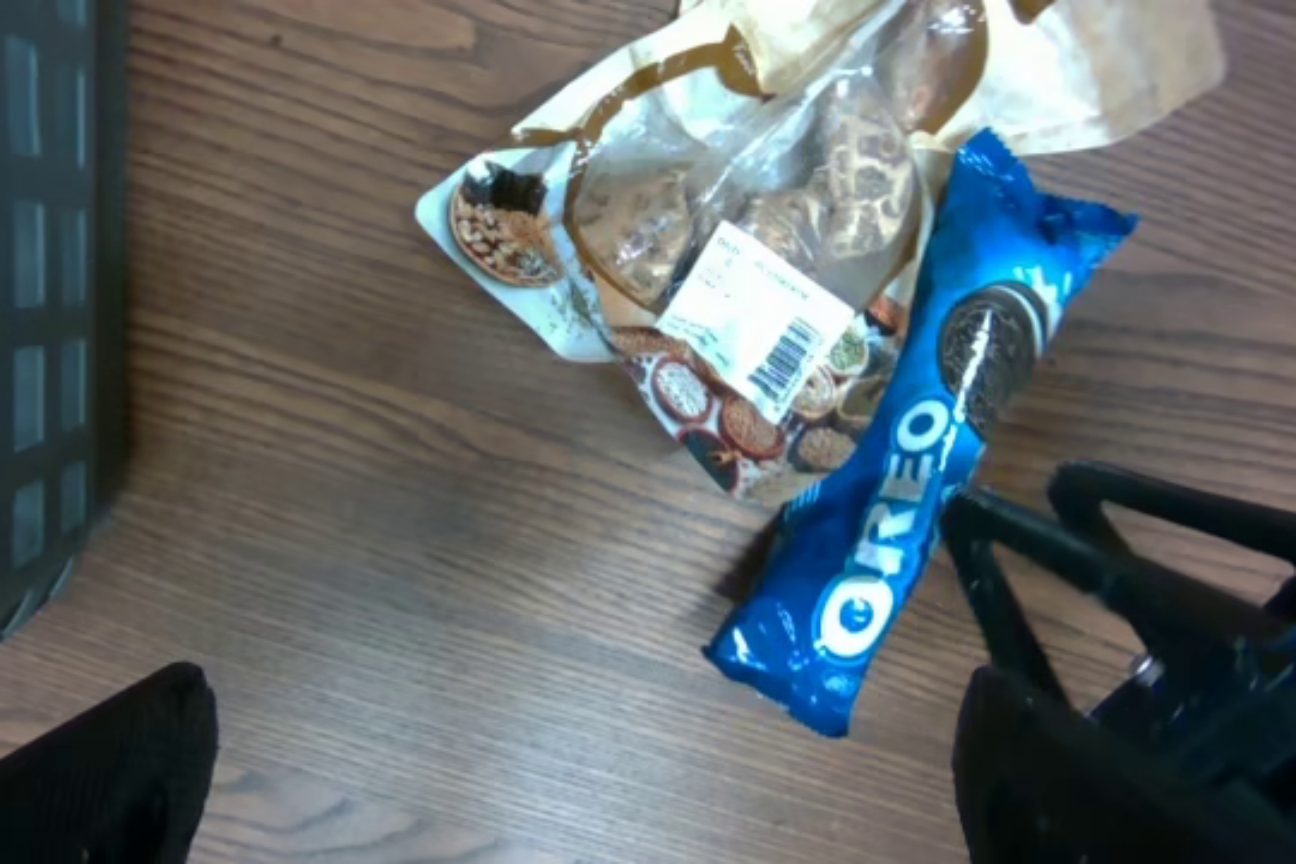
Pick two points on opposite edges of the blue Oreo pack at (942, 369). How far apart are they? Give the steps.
Real span ≈ 18.0 cm
Edge pixels: (760, 690), (1042, 196)
Span in pixels = √((1042 - 760)² + (690 - 196)²) = 569 px
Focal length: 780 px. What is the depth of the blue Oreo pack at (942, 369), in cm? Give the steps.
Distance from the camera = focal length · real span / span in pixels = 780 · 18.0 / 569 = 24.7 cm
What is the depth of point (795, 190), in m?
0.226
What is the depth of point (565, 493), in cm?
28.2
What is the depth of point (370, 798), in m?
0.306
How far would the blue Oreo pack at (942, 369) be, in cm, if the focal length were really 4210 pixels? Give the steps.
Distance from the camera = focal length · real span / span in pixels = 4210 · 18.0 / 569 = 133.2 cm
